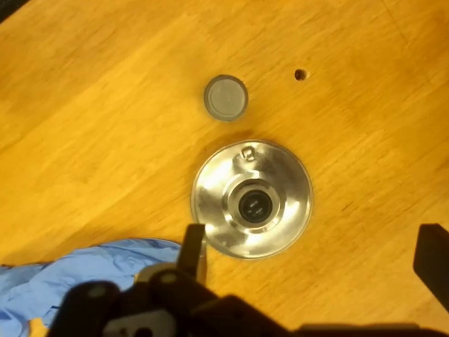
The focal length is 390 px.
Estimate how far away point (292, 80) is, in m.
0.299
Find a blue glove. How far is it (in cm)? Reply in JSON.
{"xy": [22, 291], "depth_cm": 29.2}
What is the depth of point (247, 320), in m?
0.089
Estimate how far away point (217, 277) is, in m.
0.326
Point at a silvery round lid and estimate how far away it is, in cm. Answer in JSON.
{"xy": [251, 199], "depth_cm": 28.5}
